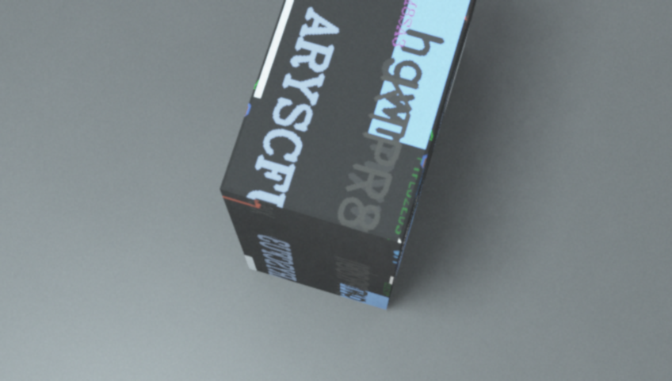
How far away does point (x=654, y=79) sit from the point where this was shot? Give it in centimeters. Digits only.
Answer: 38.6
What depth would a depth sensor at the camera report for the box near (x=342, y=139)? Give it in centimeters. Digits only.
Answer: 28.1
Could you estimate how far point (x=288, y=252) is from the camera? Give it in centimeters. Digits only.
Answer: 32.6
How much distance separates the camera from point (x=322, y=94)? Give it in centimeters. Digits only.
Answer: 28.4
